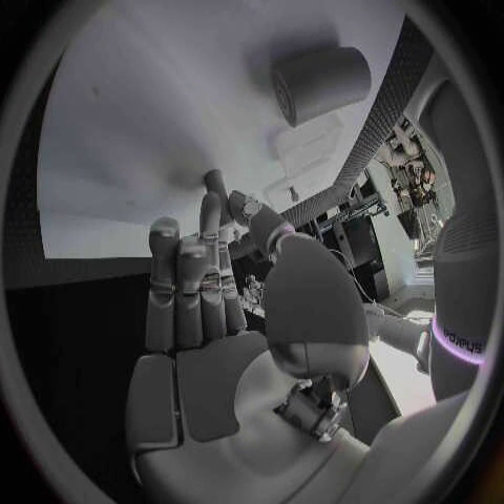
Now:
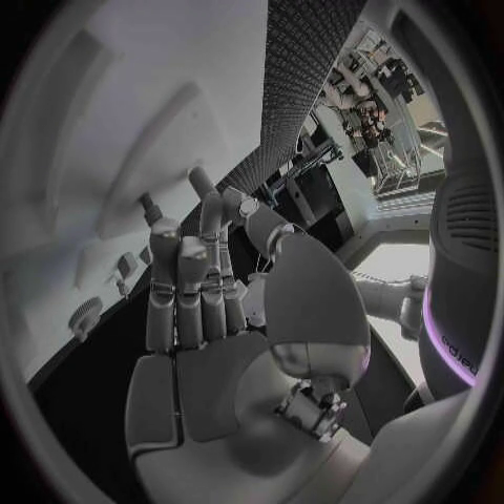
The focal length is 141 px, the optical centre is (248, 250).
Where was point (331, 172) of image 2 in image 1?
[375, 227]
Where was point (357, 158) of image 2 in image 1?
[402, 217]
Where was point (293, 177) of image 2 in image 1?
[340, 221]
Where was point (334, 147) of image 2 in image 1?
[380, 201]
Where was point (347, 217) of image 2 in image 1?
[385, 276]
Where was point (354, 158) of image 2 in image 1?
[399, 216]
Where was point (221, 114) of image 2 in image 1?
[326, 166]
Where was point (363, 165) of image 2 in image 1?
[407, 226]
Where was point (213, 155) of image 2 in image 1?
[313, 183]
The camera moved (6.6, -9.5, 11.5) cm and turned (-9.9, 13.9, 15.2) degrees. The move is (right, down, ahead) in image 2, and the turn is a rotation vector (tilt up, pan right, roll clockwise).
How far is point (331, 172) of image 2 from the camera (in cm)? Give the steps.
Match in image 1: (375, 227)
Lens distortion: too large to triangulate
Estimated depth ≈ 243.8 cm
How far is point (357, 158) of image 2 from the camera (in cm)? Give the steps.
Match in image 1: (402, 217)
Lens distortion: too large to triangulate
Estimated depth ≈ 212.5 cm
